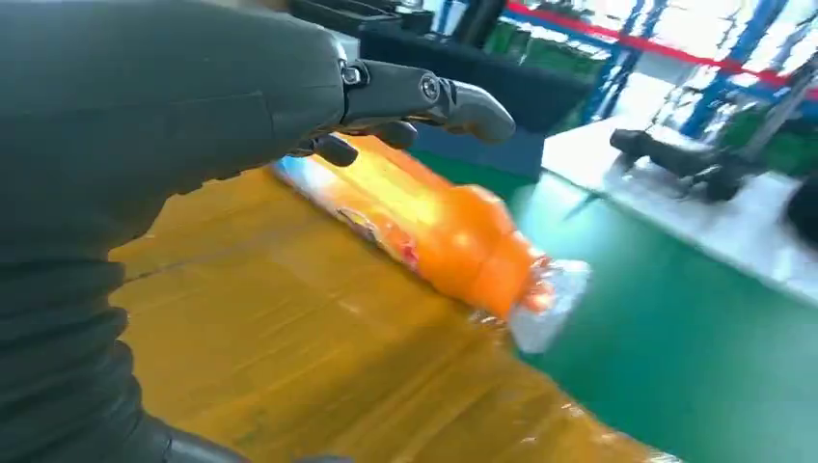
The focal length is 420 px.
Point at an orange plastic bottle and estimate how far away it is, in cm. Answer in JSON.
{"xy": [438, 222], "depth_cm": 25.4}
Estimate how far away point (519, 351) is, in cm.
25.6
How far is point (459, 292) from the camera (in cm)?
25.7
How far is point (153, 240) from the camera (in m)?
0.266
